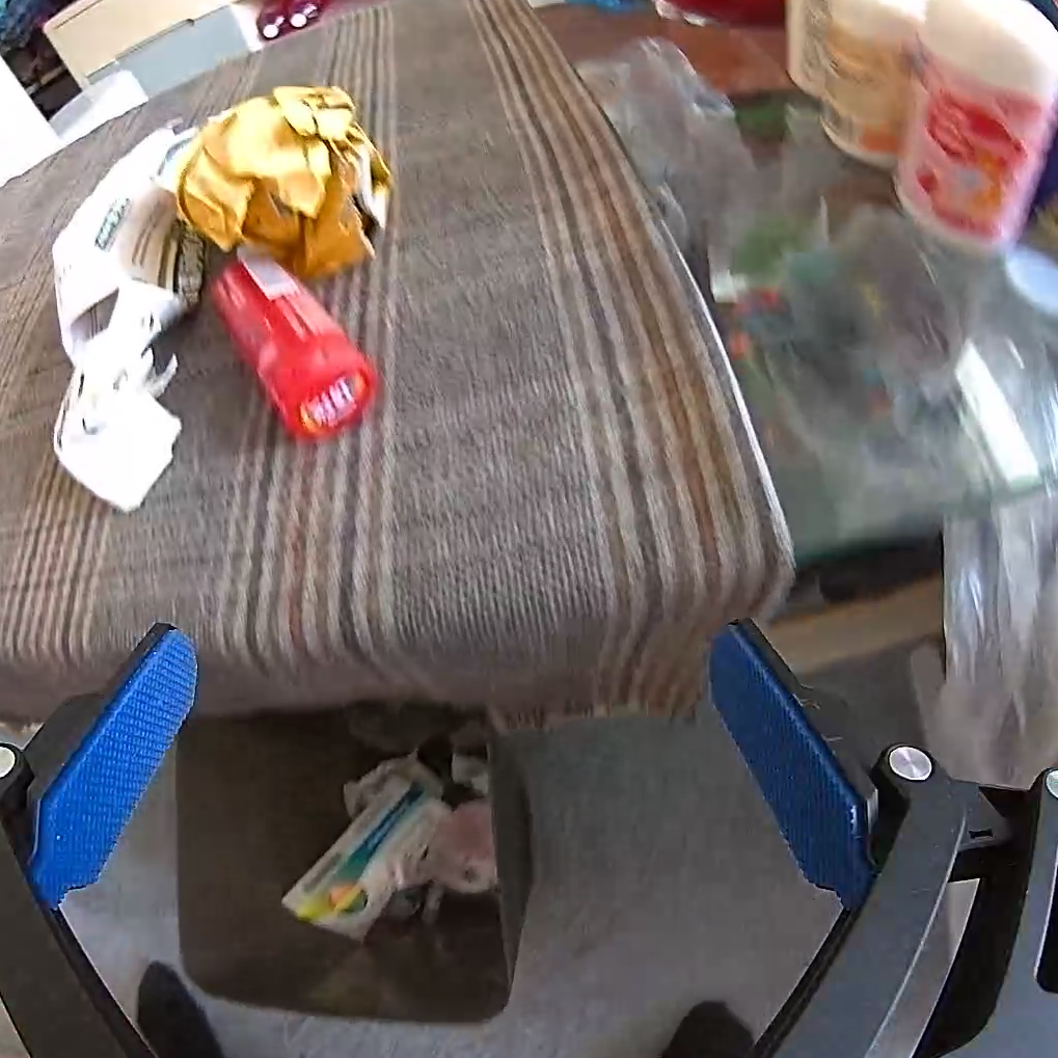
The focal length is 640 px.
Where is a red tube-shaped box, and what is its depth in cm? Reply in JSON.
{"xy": [298, 353], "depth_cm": 20.3}
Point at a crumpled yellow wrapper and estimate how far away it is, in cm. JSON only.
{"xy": [293, 177], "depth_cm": 20.0}
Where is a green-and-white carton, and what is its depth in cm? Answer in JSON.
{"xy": [360, 862], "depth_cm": 38.6}
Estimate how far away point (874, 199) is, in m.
0.237
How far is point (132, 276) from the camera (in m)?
0.255
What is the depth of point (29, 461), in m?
0.265
